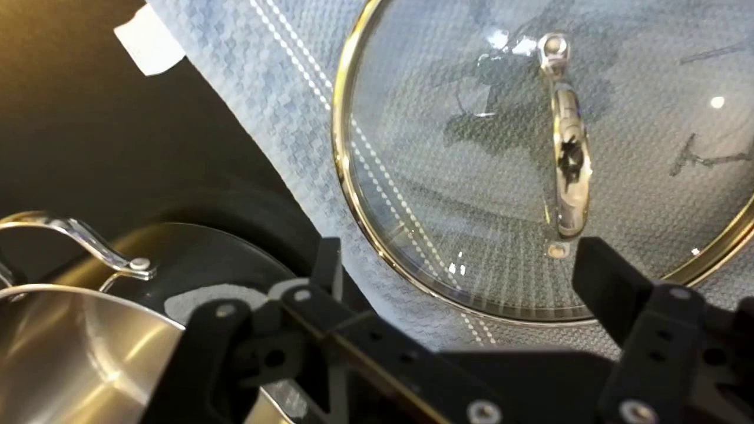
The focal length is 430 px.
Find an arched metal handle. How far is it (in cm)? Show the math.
Location: (569, 130)
Edge pixels: (553, 136), (586, 132)
Span in pixels = sqrt((586 - 553)**2 + (136 - 132)**2) = 33 px
True span ~ 1.4 cm
Distance = focal length * true span / span in pixels = 430 * 1.4 / 33 = 18.2 cm
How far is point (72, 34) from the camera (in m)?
0.284
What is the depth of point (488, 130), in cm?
25.8
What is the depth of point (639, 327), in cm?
9.5
